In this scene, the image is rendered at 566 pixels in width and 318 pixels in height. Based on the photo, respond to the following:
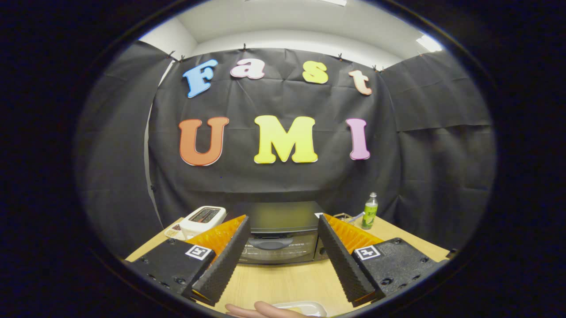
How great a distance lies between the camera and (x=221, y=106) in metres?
0.765

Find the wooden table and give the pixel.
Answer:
(283, 282)

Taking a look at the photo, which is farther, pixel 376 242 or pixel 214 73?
pixel 214 73

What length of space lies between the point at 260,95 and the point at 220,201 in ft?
2.501

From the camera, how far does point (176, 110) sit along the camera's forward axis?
701 mm

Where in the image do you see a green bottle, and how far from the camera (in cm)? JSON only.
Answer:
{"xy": [370, 212], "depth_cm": 51.5}

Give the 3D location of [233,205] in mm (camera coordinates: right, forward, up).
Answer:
(-280, 701, -247)

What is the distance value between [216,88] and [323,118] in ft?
2.504

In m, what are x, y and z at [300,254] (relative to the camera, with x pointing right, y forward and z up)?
(0.040, 0.341, -0.297)

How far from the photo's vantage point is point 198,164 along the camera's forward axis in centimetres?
69.6

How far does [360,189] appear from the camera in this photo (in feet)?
2.712

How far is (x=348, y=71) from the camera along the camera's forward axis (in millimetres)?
911

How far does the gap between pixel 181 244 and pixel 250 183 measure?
0.677m

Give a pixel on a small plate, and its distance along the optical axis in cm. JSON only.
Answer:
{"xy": [173, 230], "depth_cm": 43.4}

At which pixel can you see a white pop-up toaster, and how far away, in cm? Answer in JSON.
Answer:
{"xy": [202, 220], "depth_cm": 39.5}

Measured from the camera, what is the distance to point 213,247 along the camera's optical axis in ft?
0.256

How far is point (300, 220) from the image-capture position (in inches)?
15.34

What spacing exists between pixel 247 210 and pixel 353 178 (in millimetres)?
655

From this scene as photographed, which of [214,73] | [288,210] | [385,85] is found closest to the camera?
[288,210]

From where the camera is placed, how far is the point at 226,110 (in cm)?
76.8

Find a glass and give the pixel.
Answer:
(342, 217)

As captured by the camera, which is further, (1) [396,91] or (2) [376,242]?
(1) [396,91]

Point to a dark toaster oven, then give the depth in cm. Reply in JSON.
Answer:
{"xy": [278, 231], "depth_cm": 32.0}
